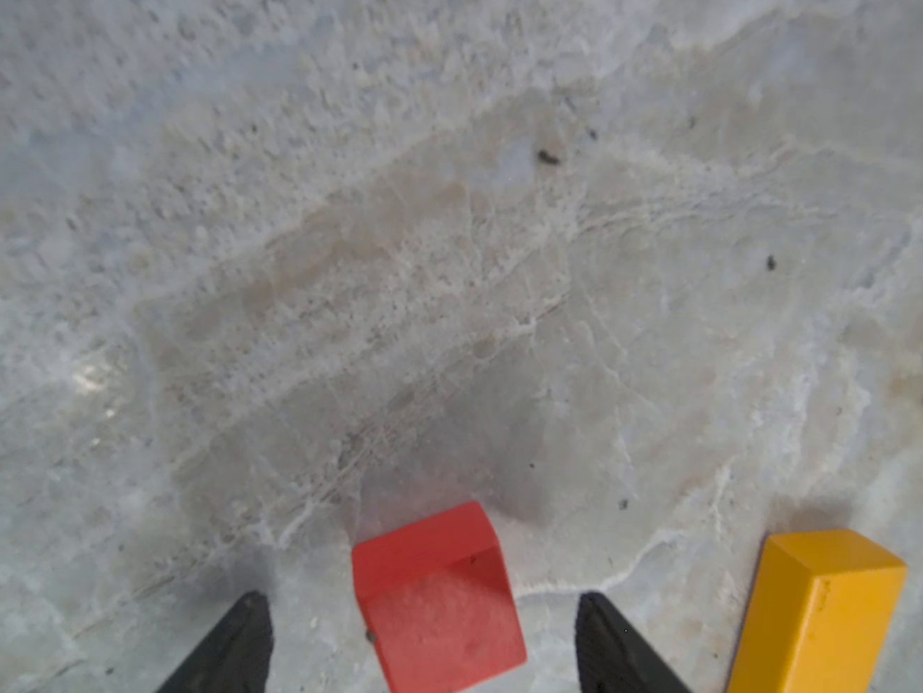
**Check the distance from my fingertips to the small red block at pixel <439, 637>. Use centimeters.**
0.5

